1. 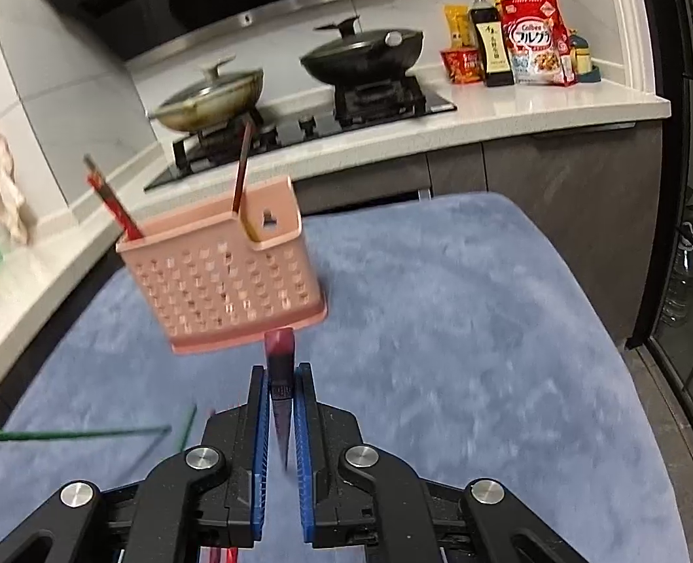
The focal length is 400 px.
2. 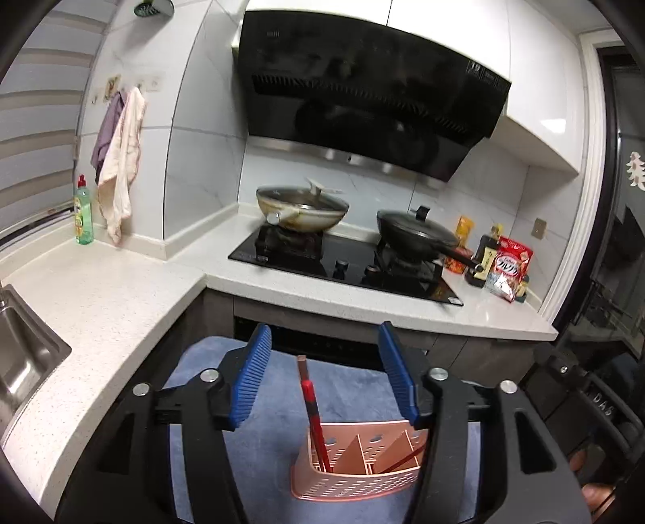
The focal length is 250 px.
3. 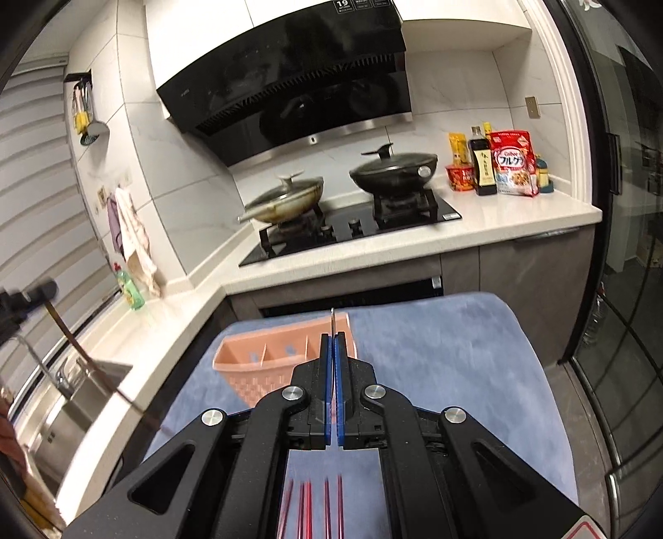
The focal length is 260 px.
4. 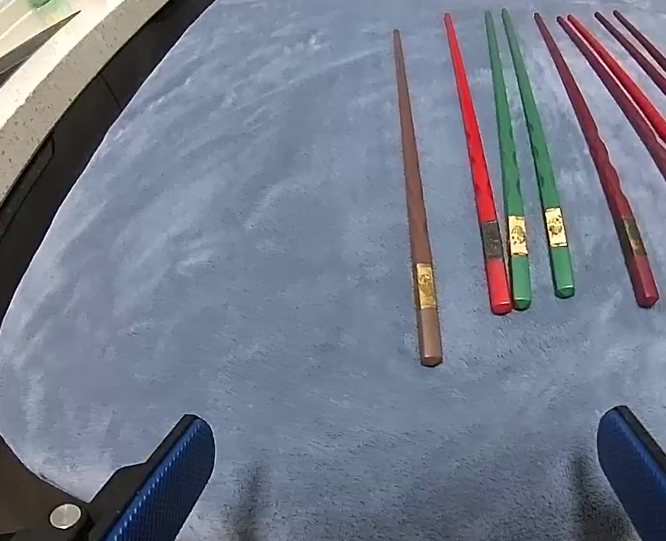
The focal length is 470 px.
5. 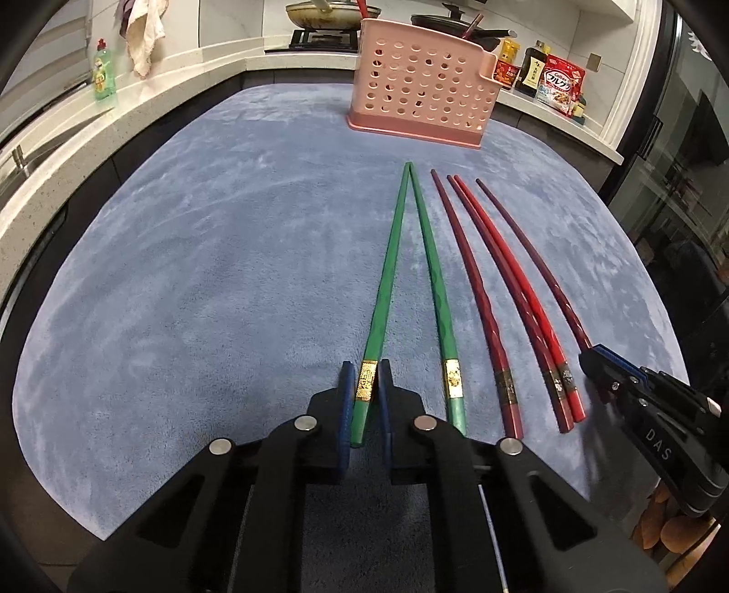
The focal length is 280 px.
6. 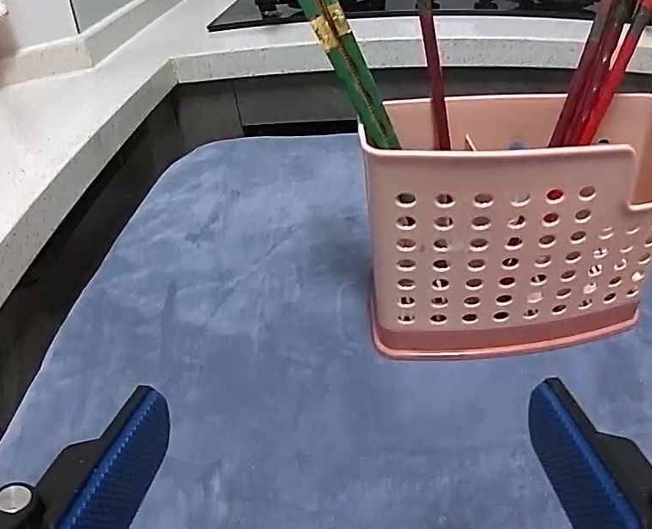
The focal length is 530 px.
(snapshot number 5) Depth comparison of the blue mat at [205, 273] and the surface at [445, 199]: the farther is the surface at [445, 199].
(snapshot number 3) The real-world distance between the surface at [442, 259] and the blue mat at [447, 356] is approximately 13.9 inches.
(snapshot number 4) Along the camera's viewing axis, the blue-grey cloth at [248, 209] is 8.8 inches out.
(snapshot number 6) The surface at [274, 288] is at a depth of 15.1 inches.
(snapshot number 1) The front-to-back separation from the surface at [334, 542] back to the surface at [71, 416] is 11.8 inches.
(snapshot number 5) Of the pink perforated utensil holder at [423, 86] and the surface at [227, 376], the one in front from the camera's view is the surface at [227, 376].
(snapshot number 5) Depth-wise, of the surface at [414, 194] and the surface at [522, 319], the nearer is the surface at [522, 319].
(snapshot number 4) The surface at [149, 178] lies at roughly 10.5 inches from the camera.
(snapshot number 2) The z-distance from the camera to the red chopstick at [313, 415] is 7.1 inches.
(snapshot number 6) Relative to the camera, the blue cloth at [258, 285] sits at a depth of 15.3 inches.
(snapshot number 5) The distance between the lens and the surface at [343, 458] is 2.7 inches.
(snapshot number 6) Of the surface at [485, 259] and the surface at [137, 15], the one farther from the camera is the surface at [137, 15].
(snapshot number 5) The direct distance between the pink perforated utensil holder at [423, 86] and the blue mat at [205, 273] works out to 11.7 inches.
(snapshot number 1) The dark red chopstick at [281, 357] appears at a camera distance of 4.2 inches.
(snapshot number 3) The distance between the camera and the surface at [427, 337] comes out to 17.0 inches.
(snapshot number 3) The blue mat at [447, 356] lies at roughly 14.9 inches from the camera.
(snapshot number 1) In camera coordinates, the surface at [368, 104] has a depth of 37.2 inches.
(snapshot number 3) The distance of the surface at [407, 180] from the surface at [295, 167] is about 24.1 inches.
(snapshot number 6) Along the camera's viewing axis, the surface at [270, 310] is 14.5 inches out.
